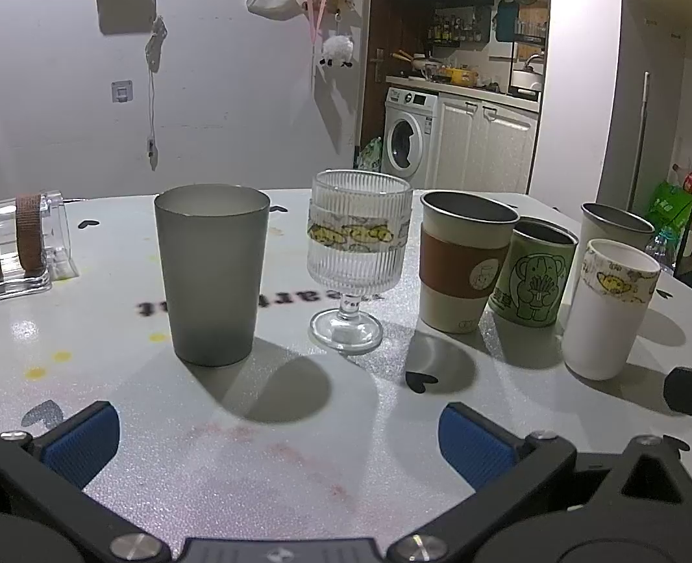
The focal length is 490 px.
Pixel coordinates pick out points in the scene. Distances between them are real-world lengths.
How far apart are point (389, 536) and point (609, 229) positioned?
1.133 ft

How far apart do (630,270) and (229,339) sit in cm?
28.8

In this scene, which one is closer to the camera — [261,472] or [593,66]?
[261,472]

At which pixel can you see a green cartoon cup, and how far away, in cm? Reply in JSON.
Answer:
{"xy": [533, 274], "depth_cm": 41.0}

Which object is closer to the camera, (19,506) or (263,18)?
(19,506)

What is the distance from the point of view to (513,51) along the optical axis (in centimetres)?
264.4

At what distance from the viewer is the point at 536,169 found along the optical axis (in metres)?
2.097

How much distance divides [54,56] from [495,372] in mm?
1233

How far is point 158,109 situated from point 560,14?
1737mm

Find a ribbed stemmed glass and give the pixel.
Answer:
[356,258]

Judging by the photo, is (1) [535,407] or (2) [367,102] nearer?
(1) [535,407]

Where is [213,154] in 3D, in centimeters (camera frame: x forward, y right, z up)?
(125.5, -35.3, 34.8)

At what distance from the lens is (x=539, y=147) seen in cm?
205.3

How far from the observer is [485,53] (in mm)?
2925

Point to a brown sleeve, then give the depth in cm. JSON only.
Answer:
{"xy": [462, 261], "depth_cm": 36.7}

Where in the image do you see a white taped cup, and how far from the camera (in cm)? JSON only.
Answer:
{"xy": [608, 307], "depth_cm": 32.1}

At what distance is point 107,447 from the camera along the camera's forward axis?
0.396 ft

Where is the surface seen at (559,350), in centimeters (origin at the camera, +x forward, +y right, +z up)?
(39.5, 18.9, -5.8)

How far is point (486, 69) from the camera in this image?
2.935 m

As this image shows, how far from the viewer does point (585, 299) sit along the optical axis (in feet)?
1.110

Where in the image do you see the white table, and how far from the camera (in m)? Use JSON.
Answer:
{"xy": [215, 469], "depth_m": 0.240}

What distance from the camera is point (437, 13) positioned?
10.876ft

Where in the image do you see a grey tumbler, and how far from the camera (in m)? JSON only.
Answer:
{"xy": [210, 274], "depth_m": 0.290}
